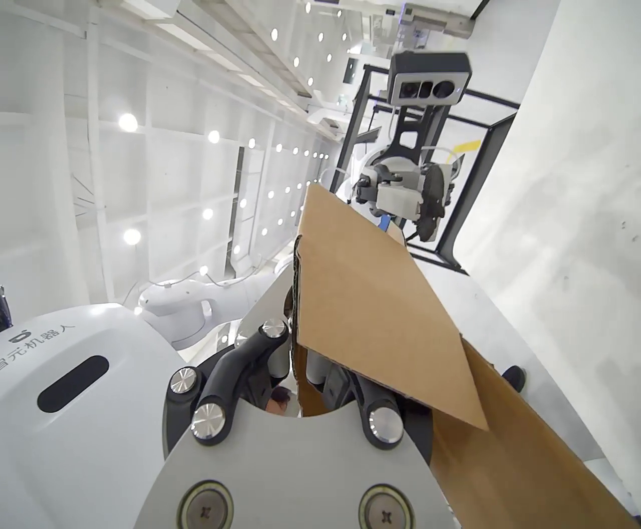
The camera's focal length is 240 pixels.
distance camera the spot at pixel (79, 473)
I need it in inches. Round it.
I'd say 7 inches.
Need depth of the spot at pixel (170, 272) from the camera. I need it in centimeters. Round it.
I'd say 428 centimeters.
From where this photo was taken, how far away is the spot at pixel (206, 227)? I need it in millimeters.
The depth is 4679 millimeters.
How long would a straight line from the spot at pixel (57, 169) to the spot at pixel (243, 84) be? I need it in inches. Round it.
Around 132 inches, point to point.
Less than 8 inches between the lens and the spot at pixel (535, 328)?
no
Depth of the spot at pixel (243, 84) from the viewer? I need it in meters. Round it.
About 4.41 meters from the camera.
